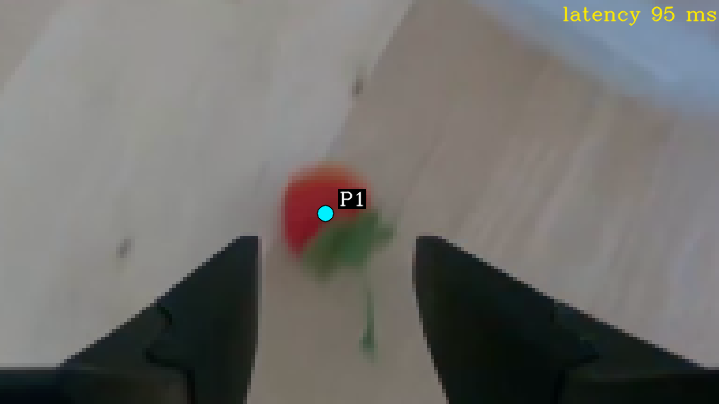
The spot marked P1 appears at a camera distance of 14 centimetres.
